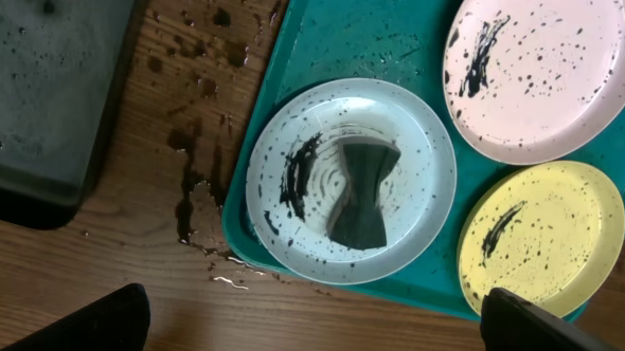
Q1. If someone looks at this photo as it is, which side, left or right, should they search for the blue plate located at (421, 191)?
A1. Right

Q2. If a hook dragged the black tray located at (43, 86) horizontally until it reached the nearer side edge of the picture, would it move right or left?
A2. Left

